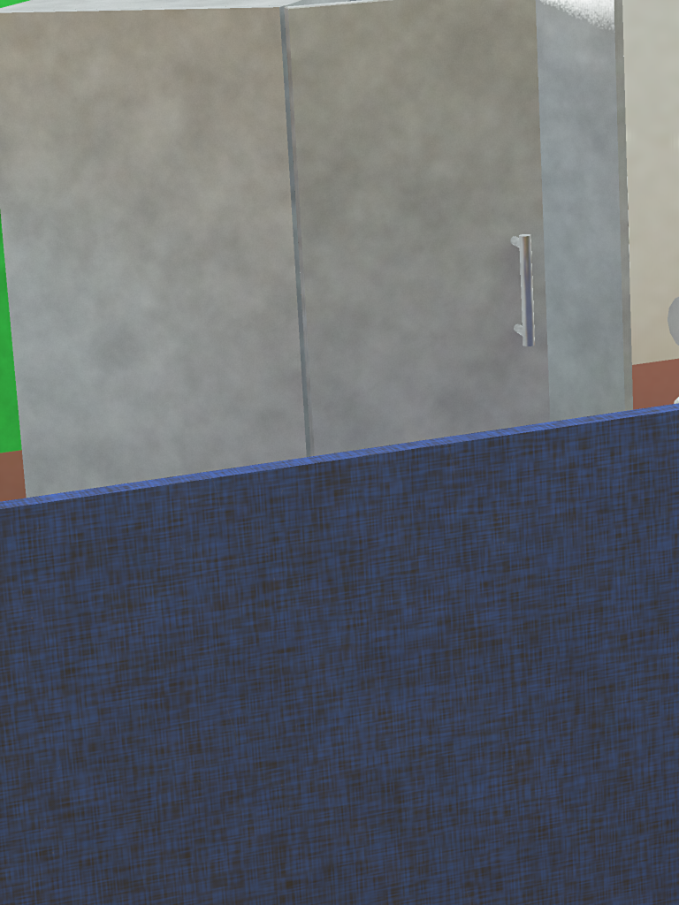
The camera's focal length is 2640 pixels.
- distance from camera to the surface at (236, 622): 6.8 ft.
- nearer to lens (the surface at (27, 467) / the surface at (550, 512)): The surface at (550, 512).
- farther item, the surface at (188, 551) vs the surface at (171, 139): The surface at (171, 139).
- depth at the surface at (378, 380): 8.0 ft.
